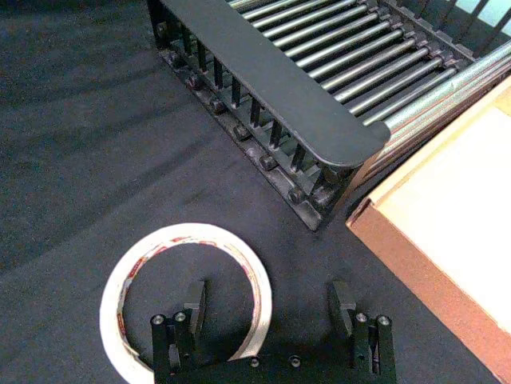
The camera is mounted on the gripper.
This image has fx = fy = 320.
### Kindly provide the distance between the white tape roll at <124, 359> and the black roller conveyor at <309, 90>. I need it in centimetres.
16.0 cm

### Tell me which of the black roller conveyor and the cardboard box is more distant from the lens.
The cardboard box

